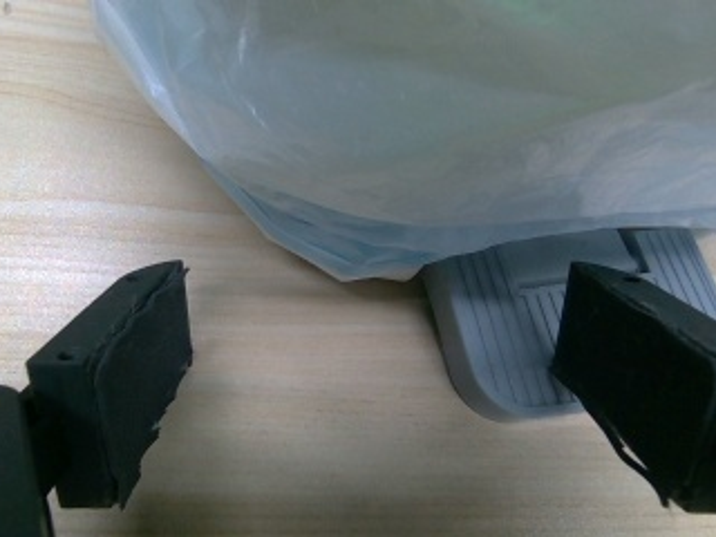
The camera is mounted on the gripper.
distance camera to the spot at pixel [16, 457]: 4 cm
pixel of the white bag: [473, 110]
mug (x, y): mug not found
